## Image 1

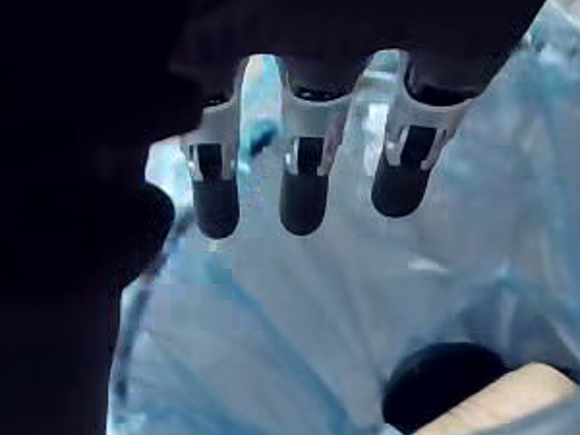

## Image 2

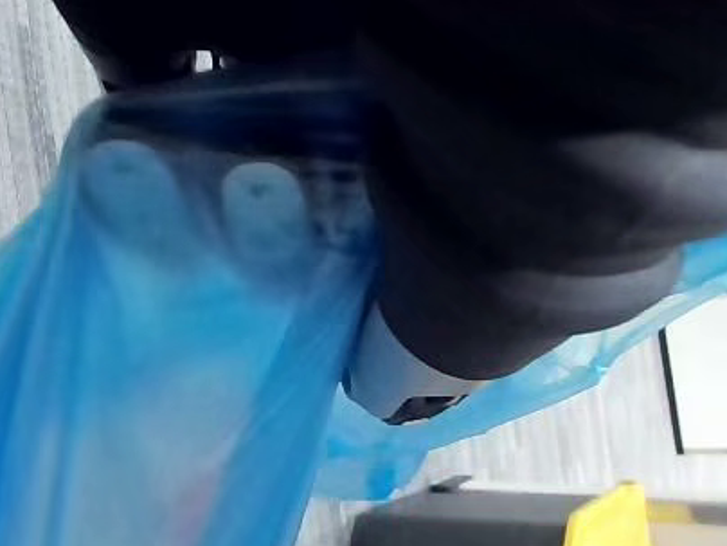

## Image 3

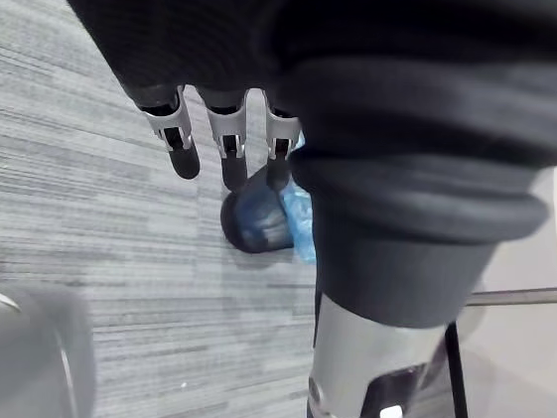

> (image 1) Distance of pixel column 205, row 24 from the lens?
6.5 cm
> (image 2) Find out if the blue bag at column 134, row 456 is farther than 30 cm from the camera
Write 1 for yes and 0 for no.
0
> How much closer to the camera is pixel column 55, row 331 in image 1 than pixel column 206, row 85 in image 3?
2.5 cm
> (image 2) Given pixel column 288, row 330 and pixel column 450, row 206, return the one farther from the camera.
Pixel column 288, row 330
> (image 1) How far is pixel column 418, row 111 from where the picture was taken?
14.7 cm
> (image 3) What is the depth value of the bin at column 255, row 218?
63.4 cm
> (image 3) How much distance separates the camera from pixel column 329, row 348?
7.9 cm
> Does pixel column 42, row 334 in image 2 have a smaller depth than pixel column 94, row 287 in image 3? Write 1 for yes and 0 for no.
1
